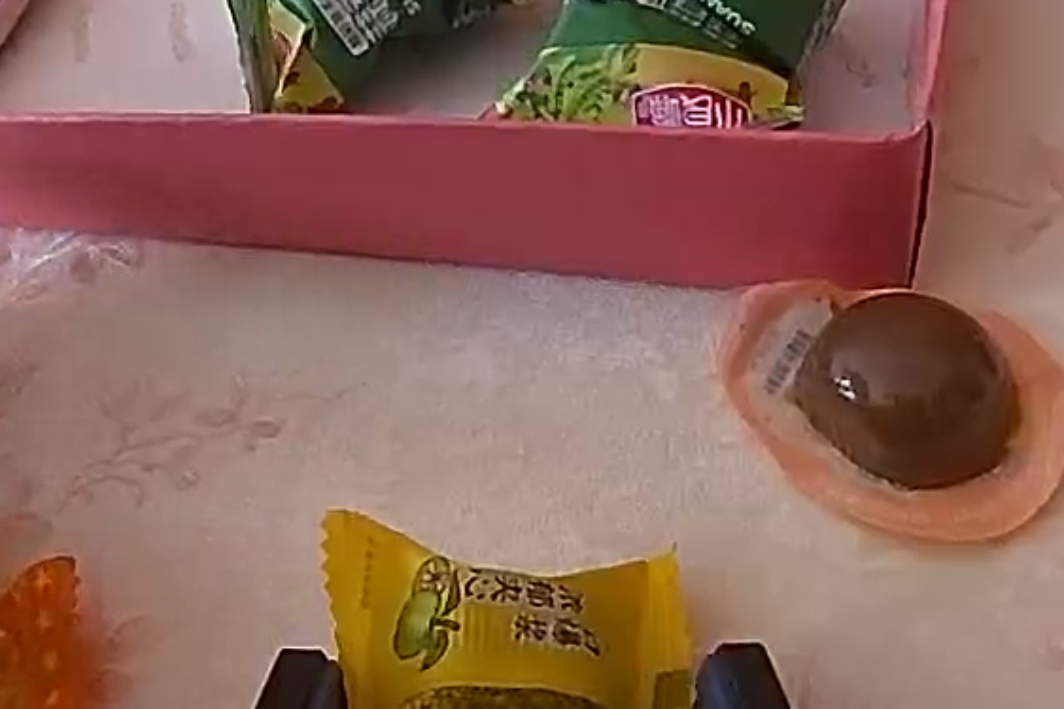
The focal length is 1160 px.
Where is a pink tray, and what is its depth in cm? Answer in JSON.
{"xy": [709, 208], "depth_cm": 15.0}
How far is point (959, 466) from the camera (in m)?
0.136
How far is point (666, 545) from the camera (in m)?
0.141
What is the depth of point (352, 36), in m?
0.185
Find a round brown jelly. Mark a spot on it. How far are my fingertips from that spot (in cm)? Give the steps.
Where the fingertips would meet: pixel (538, 698), depth ≈ 12.9 cm
Round brown jelly: pixel (908, 386), depth ≈ 13.6 cm
Ahead = object depth − fingertip depth = 13.6 − 12.9 = 0.7 cm
Right of the fingertips ≈ 4.5 cm
Down from the fingertips ≈ -3.6 cm
Total distance = √(ahead² + right² + down²) = √(0.7² + 4.5² + (-3.6)²) = 5.8 cm
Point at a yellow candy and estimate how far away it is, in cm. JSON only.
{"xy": [573, 677], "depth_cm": 11.5}
